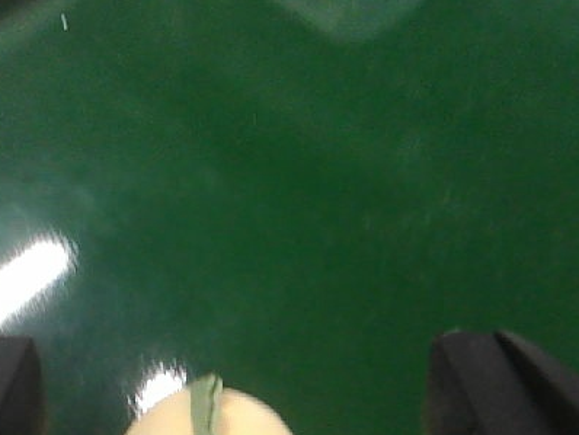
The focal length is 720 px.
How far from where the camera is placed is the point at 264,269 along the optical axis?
0.35 m

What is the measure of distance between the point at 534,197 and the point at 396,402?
13.7cm

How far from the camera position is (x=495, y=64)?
43.7 cm

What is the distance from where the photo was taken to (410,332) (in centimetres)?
33.5

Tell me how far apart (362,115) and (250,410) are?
211mm

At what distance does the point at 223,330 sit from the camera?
332mm

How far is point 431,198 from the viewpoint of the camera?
1.244ft

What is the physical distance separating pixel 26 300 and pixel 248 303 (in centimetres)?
10.5

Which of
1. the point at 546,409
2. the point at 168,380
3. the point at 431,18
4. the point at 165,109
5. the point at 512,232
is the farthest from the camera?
the point at 431,18

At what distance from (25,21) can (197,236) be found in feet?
0.67

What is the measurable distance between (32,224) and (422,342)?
20.0 centimetres

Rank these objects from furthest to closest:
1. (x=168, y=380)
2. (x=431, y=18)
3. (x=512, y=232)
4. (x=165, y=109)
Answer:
(x=431, y=18), (x=165, y=109), (x=512, y=232), (x=168, y=380)

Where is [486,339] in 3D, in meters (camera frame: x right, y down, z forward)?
(0.028, 0.017, 0.105)

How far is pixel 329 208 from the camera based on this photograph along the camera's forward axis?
0.37 metres

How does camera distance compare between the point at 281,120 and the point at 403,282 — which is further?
the point at 281,120

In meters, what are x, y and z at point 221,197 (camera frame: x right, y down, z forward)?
(-0.035, -0.011, 0.376)

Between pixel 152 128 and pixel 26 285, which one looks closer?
pixel 26 285

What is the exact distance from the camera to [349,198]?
37.8cm

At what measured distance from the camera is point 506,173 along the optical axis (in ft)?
1.28

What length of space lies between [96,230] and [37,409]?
263 mm

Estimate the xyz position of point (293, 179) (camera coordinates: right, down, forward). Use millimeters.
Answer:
(2, -20, 384)

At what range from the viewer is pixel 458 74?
0.43 meters

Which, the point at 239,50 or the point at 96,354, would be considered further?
the point at 239,50
